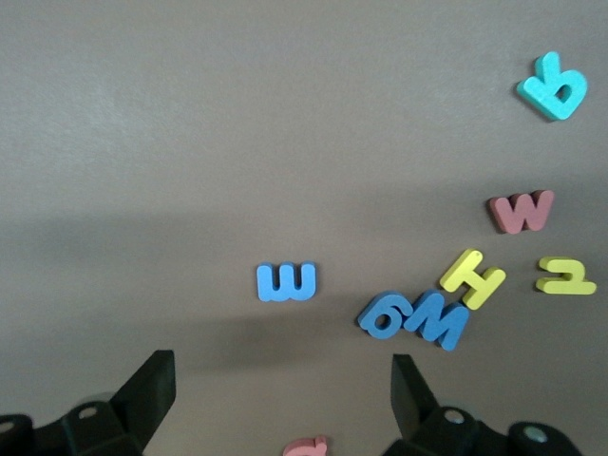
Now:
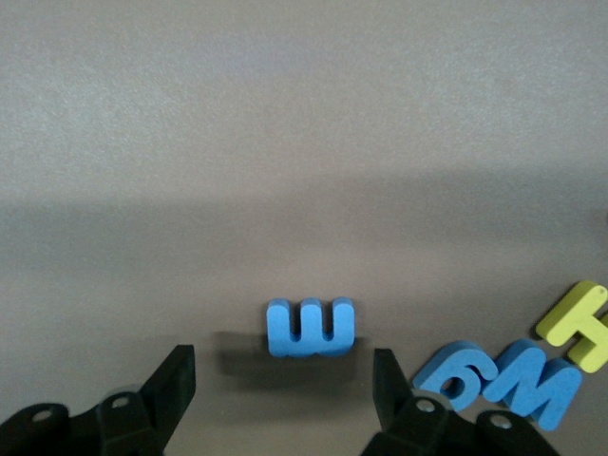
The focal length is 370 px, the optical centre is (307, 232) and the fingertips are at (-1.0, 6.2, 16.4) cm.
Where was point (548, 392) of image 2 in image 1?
[447, 324]
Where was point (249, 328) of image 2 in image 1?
[244, 282]
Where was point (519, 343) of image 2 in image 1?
[427, 291]
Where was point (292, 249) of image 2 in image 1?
[273, 229]
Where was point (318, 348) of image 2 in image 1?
[292, 295]
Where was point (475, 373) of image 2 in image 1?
[398, 311]
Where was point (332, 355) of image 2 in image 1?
[301, 299]
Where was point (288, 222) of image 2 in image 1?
[271, 211]
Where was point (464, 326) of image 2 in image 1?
[390, 279]
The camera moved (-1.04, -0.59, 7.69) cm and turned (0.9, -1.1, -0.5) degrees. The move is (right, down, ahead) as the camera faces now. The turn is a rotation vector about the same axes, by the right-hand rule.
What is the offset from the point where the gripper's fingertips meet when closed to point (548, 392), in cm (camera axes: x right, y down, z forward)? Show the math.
Match in image 1: (447, 324)
Lens distortion: small
Corrected for the turn = (447, 324) rotated by (-0.9, 1.1, 0.5) degrees = (455, 332)
Disparity in x = 455 - 548 = -93 px
Pixels from centre = 455 - 307 = 148 px
Depth = (focal length * move right - pixels from centre * move ahead) / disparity = (370 * (-1.04) - 148 * 7.69) / (-93) = (-384.8 - 1138.12) / (-93) = -1522.92 / (-93) = 16.4 cm
Right of the camera ≈ 10.9 cm
Down from the camera ≈ 7.2 cm
From the fingertips = (right, down, depth) - fingertips = (10.9, 7.2, 16.4) - (-1.0, 6.2, 16.4) = (11.9, 1.0, 0.0) cm
Is that point where the fingertips would close? no
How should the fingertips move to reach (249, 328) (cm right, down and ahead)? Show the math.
Match in image 1: (244, 282)
Lens distortion: small
Corrected for the turn = (244, 282) rotated by (-0.9, 1.1, 0.5) degrees = (251, 287)
Disparity in y = 287 - 328 = -41 px
Pixels from centre = 287 - 232 = 55 px
Depth = (focal length * move down - pixels from centre * move ahead) / disparity = (370 * (-0.59) - 55 * 7.69) / (-41) = (-218.3 - 422.95) / (-41) = -641.25 / (-41) = 15.6 cm
Right of the camera = (x - centre x) * depth / focal length = (249 - 307) * 15.6 / 370 = -2.4 cm
Down from the camera = (y - centre y) * depth / focal length = (328 - 232) * 15.6 / 370 = 4.0 cm
From the fingertips = (right, down, depth) - fingertips = (-2.4, 4.0, 15.6) - (-1.0, 6.2, 16.4) = (-1.4, -2.2, -0.8) cm
Is that point where the fingertips would close? no
